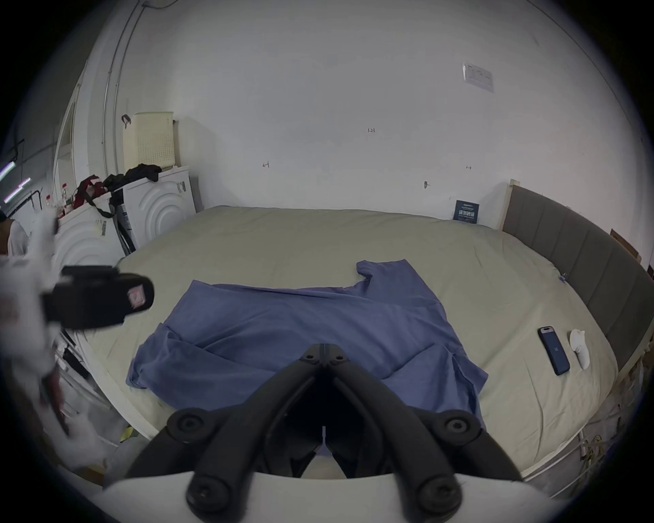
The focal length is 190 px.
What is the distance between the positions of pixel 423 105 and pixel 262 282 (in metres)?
1.181

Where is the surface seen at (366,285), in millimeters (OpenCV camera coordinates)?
(92, 56, 449)

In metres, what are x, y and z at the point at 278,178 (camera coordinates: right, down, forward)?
(-0.303, -0.521, 1.121)

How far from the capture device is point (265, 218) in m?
0.912

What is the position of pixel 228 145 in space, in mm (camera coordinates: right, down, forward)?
(-666, -785, 1049)

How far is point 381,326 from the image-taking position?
13.51 inches

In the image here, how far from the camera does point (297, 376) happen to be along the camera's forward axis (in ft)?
0.242

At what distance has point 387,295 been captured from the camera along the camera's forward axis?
0.416 metres

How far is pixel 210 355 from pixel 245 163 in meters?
1.215

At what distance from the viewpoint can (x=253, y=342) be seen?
0.308 meters

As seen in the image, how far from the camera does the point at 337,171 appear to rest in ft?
3.423

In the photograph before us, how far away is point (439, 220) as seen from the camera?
93.9cm

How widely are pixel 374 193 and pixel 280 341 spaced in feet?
3.256

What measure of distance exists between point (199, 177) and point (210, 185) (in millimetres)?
133

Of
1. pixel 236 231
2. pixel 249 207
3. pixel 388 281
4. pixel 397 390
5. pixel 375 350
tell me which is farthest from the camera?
pixel 249 207

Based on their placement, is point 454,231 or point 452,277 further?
point 454,231

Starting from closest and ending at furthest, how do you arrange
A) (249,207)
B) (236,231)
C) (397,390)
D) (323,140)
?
(397,390), (236,231), (323,140), (249,207)

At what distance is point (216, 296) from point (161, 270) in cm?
33.9

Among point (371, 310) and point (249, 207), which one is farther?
point (249, 207)

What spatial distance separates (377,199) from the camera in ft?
3.547

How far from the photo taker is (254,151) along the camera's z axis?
1.049m

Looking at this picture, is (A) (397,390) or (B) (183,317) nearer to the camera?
(A) (397,390)

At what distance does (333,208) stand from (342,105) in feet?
2.064
